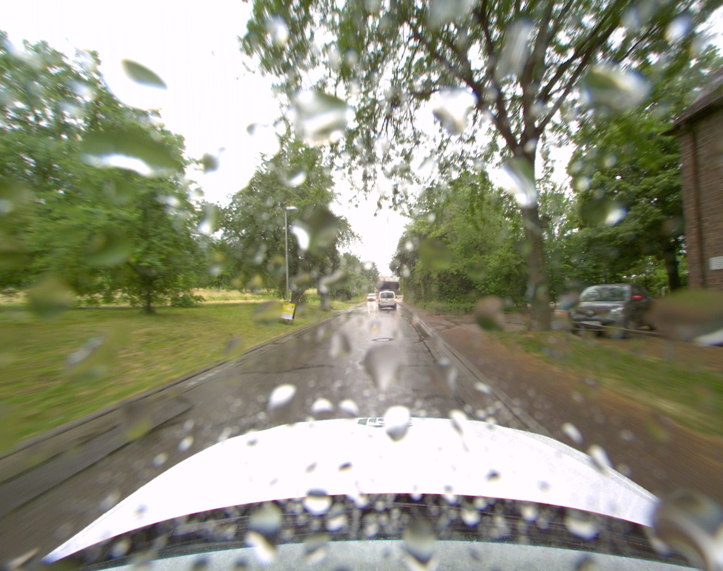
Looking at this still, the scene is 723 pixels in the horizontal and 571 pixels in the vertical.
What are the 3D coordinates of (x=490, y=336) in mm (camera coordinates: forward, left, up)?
(10110, -4046, -1590)

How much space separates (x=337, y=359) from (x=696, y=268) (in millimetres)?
16239

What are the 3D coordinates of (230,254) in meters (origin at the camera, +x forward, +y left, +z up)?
(22.91, 8.76, 2.06)

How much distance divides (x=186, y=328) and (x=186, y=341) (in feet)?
4.63

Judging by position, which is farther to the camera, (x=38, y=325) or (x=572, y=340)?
(x=38, y=325)

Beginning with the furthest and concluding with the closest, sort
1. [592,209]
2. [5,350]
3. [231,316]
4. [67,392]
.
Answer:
[592,209]
[231,316]
[5,350]
[67,392]

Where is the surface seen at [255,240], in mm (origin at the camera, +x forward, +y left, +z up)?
(24292, 7515, 3168)

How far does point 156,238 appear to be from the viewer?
11302 millimetres

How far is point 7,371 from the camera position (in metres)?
5.78

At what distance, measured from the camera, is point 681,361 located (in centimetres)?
557

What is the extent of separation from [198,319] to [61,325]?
457 centimetres

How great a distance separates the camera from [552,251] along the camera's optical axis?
65.4ft

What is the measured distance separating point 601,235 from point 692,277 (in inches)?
273

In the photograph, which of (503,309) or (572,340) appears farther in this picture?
(503,309)

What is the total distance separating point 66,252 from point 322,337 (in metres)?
8.88

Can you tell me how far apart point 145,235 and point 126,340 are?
14.0ft

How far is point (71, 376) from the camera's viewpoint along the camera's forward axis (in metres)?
6.18

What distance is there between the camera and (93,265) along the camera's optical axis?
39.0 ft

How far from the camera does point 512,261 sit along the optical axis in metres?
19.0

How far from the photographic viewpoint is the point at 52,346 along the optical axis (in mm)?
7219

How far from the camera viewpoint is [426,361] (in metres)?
7.19

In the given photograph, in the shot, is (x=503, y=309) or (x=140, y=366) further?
(x=503, y=309)

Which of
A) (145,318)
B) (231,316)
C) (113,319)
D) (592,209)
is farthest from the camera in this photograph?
(592,209)
